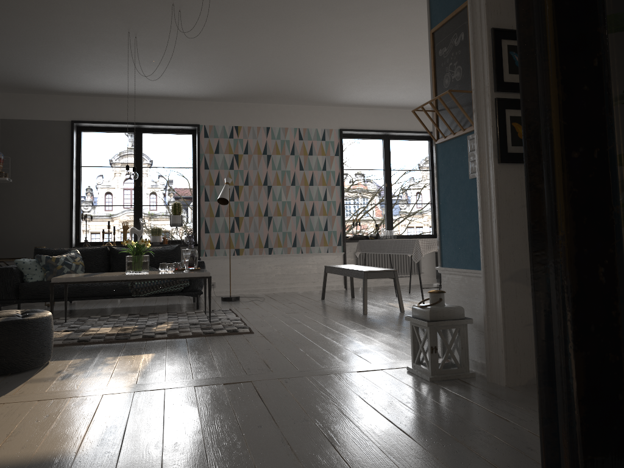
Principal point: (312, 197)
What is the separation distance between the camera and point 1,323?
3326 mm

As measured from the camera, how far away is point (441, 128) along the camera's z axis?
3.51 metres

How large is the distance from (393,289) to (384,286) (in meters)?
0.62

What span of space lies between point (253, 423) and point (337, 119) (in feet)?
22.9

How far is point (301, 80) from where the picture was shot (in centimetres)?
741

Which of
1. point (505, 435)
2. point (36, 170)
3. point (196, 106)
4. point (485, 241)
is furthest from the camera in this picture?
point (196, 106)

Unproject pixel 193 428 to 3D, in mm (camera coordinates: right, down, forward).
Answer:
(-505, 985, 2298)

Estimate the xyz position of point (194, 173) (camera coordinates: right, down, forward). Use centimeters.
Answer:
(-184, -36, 845)

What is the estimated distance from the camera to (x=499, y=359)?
2.86 metres

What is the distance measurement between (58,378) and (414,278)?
6941 millimetres

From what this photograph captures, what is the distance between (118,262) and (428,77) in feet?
15.7

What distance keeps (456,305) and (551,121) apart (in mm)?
2770

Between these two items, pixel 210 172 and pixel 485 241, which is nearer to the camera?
pixel 485 241

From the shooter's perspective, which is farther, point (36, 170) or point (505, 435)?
point (36, 170)

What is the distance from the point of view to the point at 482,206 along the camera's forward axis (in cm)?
299

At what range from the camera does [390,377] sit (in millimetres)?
3072

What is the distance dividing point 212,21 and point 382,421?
4.29m

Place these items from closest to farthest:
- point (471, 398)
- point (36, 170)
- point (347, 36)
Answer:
point (471, 398) → point (347, 36) → point (36, 170)

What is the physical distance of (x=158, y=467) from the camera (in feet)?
6.25

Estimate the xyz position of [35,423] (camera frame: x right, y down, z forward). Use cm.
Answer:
(-124, 101, 242)

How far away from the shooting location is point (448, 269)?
3.38 metres

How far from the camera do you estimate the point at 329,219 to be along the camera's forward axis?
8738 millimetres

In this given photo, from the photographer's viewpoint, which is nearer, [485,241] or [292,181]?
[485,241]
